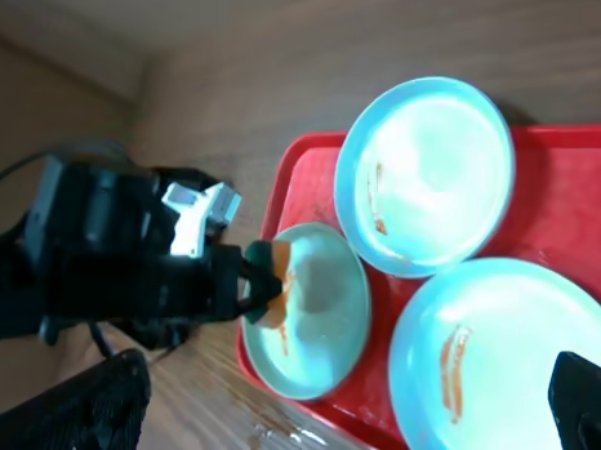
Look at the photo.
distance from fingertips to the tray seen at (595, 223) (inches) = 11.2
